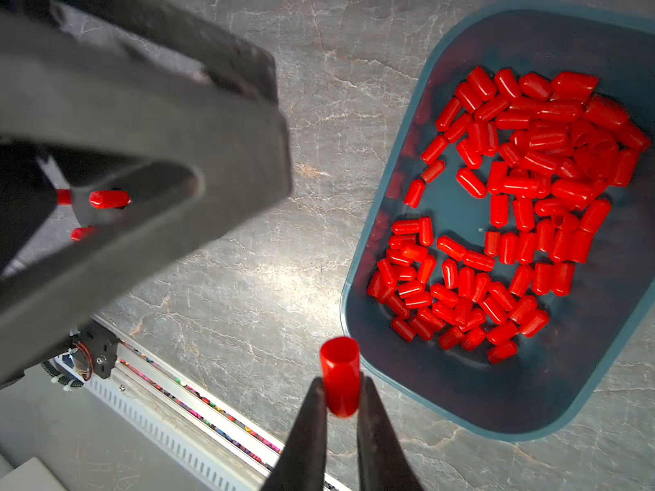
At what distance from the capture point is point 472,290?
0.227 meters

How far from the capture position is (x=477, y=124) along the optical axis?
7.98 inches

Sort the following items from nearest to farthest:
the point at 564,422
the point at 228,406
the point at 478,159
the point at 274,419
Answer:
the point at 564,422
the point at 478,159
the point at 274,419
the point at 228,406

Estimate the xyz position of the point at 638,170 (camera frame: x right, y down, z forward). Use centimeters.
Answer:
(21.2, -4.8, 17.7)

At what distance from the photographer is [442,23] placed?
0.707 ft

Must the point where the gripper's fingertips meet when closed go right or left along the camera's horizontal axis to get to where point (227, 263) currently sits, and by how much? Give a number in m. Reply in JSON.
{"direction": "left", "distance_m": 0.122}

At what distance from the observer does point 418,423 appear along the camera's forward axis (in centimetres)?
27.5

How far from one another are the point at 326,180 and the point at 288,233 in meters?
0.067

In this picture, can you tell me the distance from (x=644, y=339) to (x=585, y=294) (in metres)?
0.067

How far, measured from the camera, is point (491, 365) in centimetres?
23.4

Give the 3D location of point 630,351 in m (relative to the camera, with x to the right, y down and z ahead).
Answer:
(0.234, 0.077, 0.204)

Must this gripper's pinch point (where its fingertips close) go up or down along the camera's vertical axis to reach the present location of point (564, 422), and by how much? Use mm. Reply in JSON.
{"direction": "down", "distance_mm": 54}

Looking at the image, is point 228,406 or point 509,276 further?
point 228,406

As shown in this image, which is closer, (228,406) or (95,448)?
(228,406)

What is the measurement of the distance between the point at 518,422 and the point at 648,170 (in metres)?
0.180

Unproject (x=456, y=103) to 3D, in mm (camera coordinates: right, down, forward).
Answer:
(101, -104, 209)

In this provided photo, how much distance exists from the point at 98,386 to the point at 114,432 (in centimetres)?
7.3

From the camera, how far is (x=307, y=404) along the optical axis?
0.086 meters

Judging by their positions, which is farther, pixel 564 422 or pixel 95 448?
pixel 95 448

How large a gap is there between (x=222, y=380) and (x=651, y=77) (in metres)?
0.457

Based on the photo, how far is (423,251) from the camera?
234 mm

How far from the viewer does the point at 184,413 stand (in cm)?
39.8

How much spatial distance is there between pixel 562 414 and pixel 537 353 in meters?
0.057

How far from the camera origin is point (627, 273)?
163mm

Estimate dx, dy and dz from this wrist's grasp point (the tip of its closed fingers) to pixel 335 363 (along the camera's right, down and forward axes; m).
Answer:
(-0.002, -0.015, -0.013)

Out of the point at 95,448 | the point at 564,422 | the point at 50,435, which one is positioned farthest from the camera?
the point at 50,435

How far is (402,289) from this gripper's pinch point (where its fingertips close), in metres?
0.164
